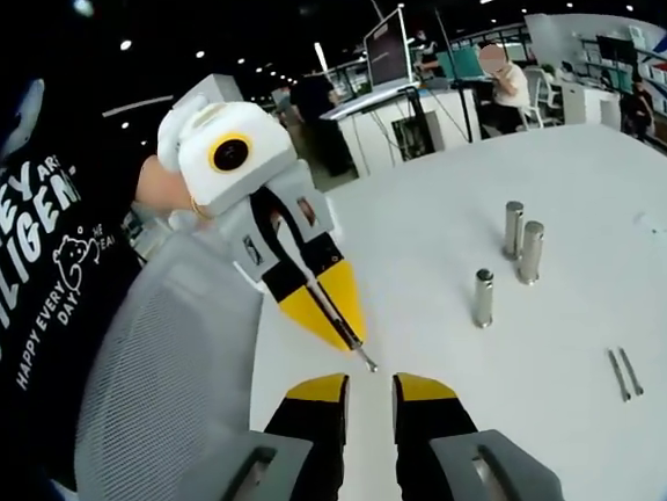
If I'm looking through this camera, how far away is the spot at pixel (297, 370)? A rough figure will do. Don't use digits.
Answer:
nine inches
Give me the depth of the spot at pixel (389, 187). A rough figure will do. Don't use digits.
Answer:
nineteen inches
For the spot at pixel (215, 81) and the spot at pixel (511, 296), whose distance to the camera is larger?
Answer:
the spot at pixel (215, 81)
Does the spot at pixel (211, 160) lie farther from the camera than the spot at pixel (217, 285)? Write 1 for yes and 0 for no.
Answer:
0
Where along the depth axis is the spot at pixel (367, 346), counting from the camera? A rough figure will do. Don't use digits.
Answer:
nine inches
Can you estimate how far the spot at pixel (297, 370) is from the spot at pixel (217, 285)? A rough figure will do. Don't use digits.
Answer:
eight inches
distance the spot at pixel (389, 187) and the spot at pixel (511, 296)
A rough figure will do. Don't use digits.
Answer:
thirteen inches
